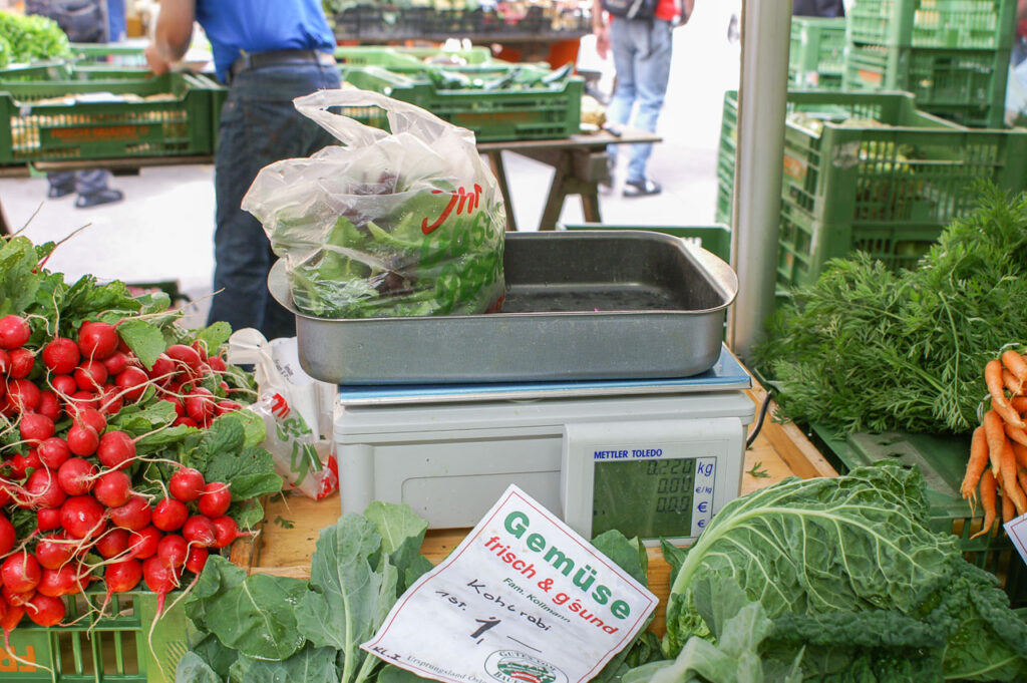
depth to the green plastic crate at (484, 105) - 2803 mm
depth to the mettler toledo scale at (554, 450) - 1284 mm
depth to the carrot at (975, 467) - 1386 mm
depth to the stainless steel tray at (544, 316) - 1243 mm
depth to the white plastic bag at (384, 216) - 1258 mm
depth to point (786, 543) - 1230 mm
